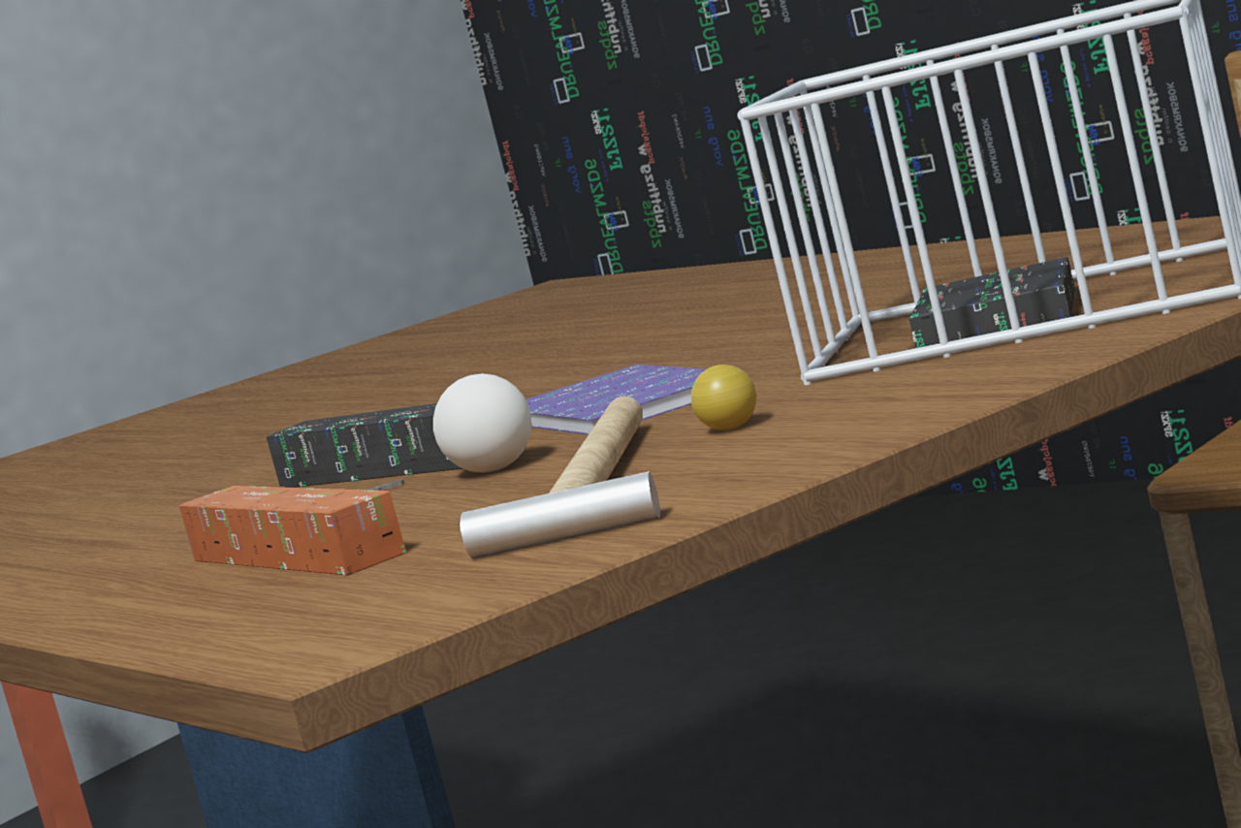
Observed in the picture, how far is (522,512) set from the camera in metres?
1.37

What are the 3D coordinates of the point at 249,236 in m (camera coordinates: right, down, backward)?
(-0.711, -0.341, -4.664)

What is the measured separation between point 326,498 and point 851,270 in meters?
0.41

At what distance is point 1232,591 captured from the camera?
12.048 ft

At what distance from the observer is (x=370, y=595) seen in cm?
135.6

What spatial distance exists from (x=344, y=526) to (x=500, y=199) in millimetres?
3834

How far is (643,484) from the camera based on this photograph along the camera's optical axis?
135.7cm

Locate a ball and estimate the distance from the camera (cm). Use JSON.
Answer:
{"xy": [482, 423], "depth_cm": 161.6}

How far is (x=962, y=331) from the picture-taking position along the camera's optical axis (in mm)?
1687

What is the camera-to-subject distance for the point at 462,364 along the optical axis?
226.2 centimetres

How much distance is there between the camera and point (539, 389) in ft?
6.49

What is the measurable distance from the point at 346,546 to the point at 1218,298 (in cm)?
59.7

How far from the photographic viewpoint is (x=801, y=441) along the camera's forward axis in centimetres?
148.5

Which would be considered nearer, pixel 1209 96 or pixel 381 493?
pixel 381 493

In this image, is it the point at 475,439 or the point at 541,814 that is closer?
the point at 475,439

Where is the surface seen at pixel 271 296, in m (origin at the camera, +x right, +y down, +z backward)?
(-0.672, -0.227, -4.694)

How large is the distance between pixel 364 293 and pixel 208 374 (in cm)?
44.9

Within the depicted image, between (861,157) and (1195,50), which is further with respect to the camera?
(861,157)
